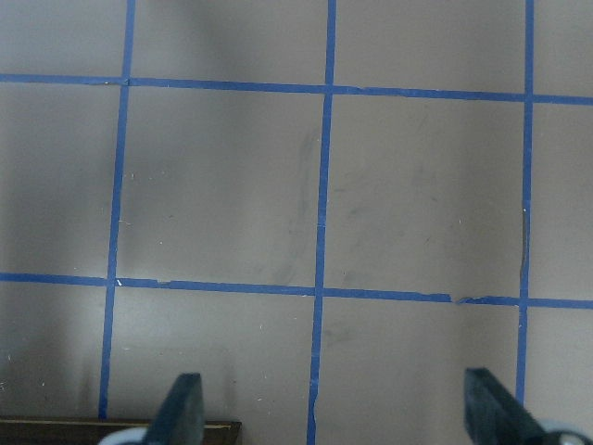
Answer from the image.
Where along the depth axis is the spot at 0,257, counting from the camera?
approximately 20.0 inches
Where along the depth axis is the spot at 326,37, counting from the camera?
approximately 20.2 inches
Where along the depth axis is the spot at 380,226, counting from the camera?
approximately 19.9 inches
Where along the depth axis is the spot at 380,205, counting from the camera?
approximately 19.9 inches
